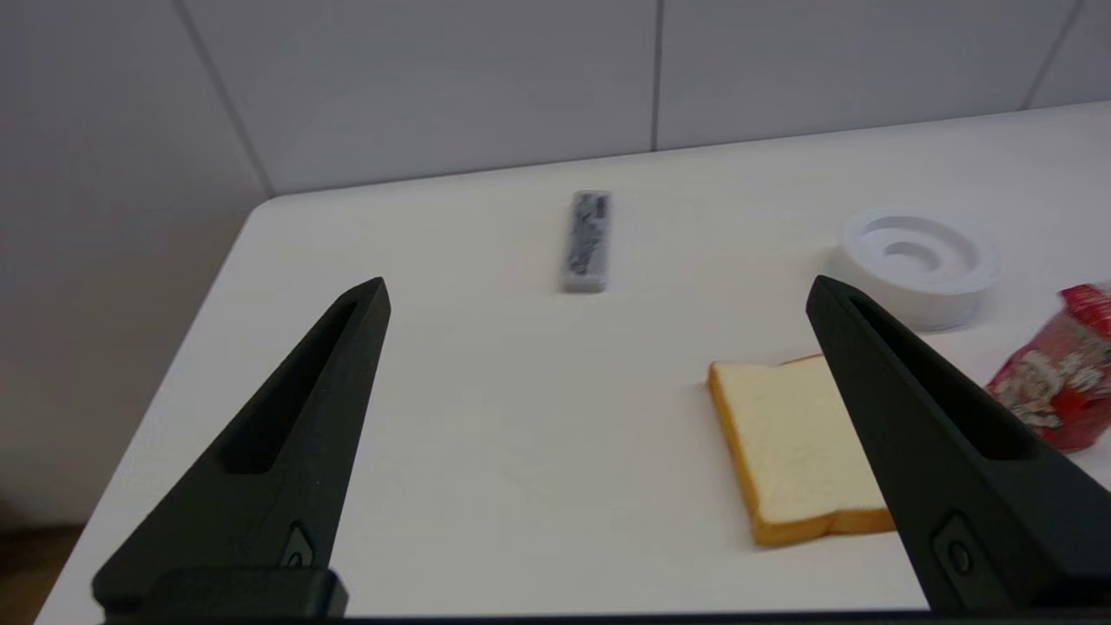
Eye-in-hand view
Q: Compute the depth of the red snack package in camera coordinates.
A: I'd estimate 29.5 cm.
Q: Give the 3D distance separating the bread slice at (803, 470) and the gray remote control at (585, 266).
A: roughly 22.0 cm
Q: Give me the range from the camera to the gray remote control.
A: 44.1 cm, roughly.
